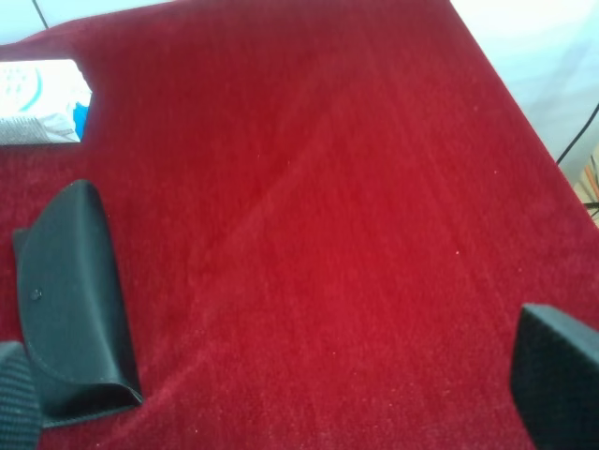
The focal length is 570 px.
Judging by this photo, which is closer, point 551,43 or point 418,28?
point 418,28

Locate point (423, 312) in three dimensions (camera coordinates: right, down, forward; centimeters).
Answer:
(8.1, 5.2, 39.6)

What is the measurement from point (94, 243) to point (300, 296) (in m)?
0.148

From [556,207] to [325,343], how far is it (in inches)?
8.21

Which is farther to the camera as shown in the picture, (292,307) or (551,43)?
(551,43)

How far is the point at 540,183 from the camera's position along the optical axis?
455 millimetres

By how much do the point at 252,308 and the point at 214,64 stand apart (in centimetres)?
26.4

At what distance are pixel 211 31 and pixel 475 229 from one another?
0.331 meters

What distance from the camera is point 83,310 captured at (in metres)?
0.368

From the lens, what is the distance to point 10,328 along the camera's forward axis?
1.313 ft

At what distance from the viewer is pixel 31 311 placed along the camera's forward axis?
0.377m

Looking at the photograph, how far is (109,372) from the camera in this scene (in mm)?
348

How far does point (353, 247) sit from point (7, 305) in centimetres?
25.0

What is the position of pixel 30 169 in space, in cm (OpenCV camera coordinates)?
(-22.8, -5.6, 48.2)

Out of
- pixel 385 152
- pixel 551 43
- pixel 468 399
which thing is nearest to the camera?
pixel 468 399

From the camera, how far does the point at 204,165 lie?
478 mm

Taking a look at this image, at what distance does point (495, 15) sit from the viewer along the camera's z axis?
738 millimetres

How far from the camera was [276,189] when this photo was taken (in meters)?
0.461

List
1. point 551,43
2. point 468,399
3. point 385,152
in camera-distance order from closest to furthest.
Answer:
1. point 468,399
2. point 385,152
3. point 551,43

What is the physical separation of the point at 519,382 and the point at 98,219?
362mm

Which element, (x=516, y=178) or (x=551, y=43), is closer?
(x=516, y=178)

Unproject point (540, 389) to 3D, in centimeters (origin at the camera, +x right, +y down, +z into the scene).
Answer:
(4.3, 2.8, 10.7)

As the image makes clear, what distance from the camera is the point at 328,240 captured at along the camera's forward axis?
0.432 meters
